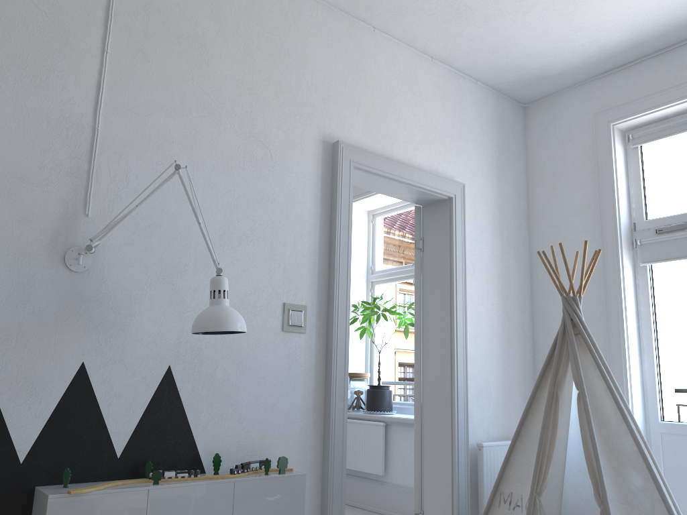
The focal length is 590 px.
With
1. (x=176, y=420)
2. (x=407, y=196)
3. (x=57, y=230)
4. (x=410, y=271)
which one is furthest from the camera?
(x=410, y=271)

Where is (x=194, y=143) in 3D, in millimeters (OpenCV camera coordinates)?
(-626, -499, 2504)

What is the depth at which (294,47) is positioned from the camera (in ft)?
9.58

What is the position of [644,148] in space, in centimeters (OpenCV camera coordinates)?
(181, -68, 358)

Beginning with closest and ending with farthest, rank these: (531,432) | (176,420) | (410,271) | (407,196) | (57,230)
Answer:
(57,230) → (176,420) → (531,432) → (407,196) → (410,271)

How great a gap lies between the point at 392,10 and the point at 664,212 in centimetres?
193

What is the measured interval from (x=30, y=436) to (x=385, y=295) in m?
3.84

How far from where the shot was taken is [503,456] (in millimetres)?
3333

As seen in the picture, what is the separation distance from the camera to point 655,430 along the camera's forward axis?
328 cm

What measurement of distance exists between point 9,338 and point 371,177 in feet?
6.07

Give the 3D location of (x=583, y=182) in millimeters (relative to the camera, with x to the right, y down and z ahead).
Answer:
(1496, -497, 3710)

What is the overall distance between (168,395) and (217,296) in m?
0.45

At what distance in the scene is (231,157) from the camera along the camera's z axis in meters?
2.61

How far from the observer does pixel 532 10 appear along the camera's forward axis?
311cm

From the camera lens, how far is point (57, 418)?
6.66ft

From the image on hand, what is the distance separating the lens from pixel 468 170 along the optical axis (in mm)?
3653

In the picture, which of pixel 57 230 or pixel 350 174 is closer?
pixel 57 230

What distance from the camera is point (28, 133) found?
6.89ft

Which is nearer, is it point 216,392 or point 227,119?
point 216,392

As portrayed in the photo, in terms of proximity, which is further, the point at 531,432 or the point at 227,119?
the point at 531,432

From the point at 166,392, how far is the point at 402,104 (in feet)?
6.67

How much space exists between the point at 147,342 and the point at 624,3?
2.82 meters

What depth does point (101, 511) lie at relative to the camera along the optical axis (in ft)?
6.28
